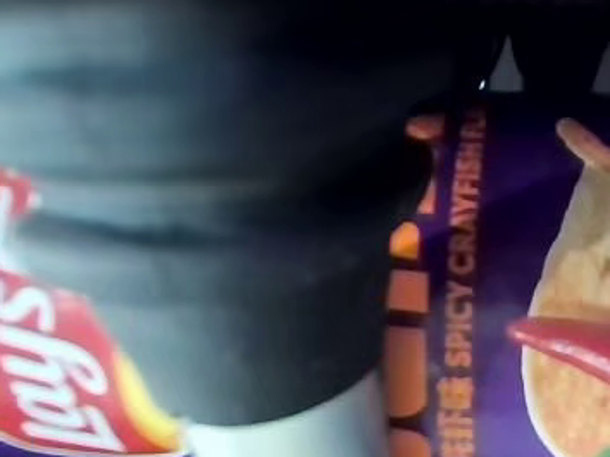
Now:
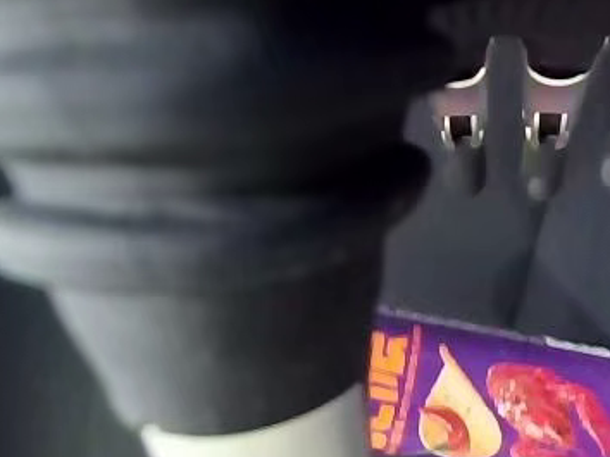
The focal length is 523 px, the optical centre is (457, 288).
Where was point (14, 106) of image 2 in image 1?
on the gripper
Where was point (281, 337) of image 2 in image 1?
on the gripper
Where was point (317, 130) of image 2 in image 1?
on the gripper
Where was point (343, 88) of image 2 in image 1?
on the gripper
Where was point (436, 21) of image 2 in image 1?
on the gripper
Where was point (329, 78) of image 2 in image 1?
on the gripper
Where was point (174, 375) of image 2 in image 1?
on the gripper
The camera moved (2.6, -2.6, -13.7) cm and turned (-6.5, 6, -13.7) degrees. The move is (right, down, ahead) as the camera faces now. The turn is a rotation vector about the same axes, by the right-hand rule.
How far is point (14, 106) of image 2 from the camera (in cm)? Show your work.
Same point in image 1: it moves with the camera, so can't triangulate
Depth ≈ 4.2 cm
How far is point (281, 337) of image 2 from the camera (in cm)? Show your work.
Same point in image 1: it moves with the camera, so can't triangulate
Depth ≈ 5.8 cm
